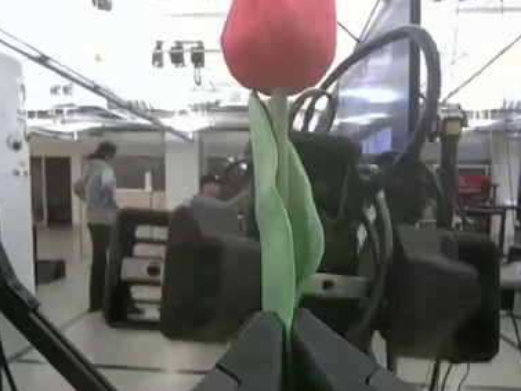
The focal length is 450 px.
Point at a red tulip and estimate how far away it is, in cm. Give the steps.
Location: (279, 32)
Edges: (221, 46), (335, 46)
Span in the image = 335 - 221 = 114 px
True span ~ 2.8 cm
Distance from the camera = focal length * true span / span in the image = 450 * 2.8 / 114 = 11.1 cm
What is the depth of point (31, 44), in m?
3.993
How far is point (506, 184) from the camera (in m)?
4.573
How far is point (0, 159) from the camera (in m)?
3.866
